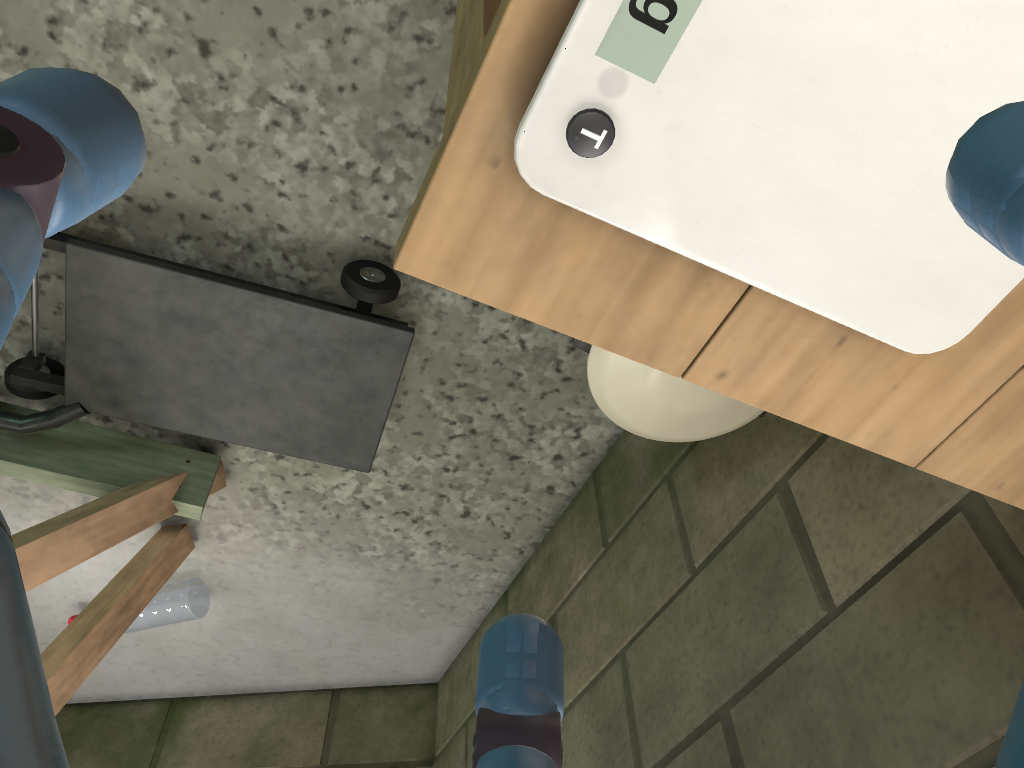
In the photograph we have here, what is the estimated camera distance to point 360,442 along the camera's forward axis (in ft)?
4.468

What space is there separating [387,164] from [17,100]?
113.3 cm

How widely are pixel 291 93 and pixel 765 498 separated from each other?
0.830 meters

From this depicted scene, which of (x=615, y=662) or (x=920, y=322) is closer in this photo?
(x=920, y=322)

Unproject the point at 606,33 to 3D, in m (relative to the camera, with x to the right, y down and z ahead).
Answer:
(0.032, -0.119, 0.280)

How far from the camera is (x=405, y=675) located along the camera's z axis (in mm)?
2002

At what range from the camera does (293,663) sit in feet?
6.427

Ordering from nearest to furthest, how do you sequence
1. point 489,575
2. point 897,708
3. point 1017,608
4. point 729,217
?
1. point 729,217
2. point 1017,608
3. point 897,708
4. point 489,575

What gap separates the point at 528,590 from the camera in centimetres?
167.6

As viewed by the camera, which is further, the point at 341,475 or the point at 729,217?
the point at 341,475

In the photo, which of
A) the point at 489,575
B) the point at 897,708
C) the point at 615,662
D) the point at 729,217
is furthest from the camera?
the point at 489,575

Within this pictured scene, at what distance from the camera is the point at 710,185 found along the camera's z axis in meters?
0.316

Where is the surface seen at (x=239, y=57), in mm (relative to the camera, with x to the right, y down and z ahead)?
(-360, -431, 1091)

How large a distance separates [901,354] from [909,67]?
148mm

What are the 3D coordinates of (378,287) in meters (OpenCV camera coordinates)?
(-0.199, -0.144, 1.229)

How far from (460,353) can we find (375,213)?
0.942 feet

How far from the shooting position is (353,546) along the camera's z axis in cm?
170.3

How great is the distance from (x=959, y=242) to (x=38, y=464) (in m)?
1.385

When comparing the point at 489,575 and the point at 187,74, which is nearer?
the point at 187,74

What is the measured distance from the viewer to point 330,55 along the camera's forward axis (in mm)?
1092

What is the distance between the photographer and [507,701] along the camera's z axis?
0.161 m

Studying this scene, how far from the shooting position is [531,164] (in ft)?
1.012

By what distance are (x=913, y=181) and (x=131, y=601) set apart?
143.6 centimetres
